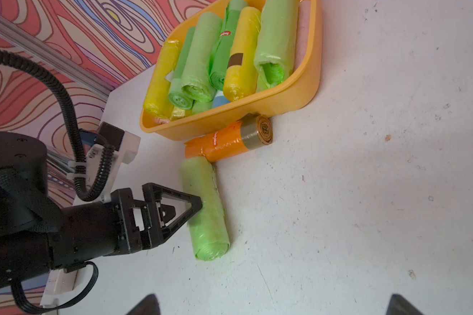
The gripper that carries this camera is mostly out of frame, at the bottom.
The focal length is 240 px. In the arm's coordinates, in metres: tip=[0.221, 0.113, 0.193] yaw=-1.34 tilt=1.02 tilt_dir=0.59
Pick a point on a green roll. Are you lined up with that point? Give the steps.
Green roll: pixel (206, 223)
Going straight down, the gripper lands at: (366, 304)
Error right in the image ~ -0.187 m
Error up in the image ~ 0.089 m
Image right, in the arm's axes = (cos(yaw), sin(yaw)) = (cos(-1.34), sin(-1.34)) = (0.229, -0.973)
Image up, in the arm's axes = (-sin(yaw), cos(yaw)) = (0.973, 0.229)
Move = error right * image right + error up * image up = -0.187 * (0.229, -0.973) + 0.089 * (0.973, 0.229) = (0.044, 0.202) m
New position = tip + move = (0.221, 0.113) + (0.044, 0.202) = (0.265, 0.315) m
Distance to move = sqrt(0.044**2 + 0.202**2) = 0.207 m
Lined up (within 0.02 m)? 0.207 >= 0.02, so no
